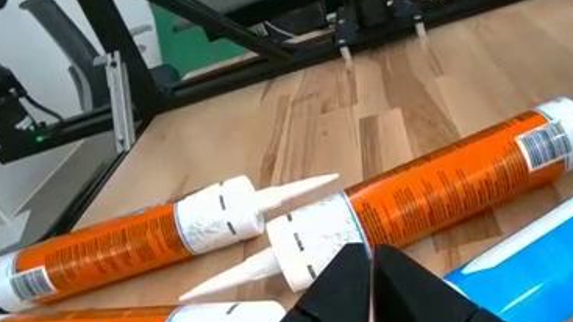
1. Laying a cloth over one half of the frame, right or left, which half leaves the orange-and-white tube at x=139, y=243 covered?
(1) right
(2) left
(2)
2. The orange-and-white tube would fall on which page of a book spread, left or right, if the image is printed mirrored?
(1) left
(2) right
(2)
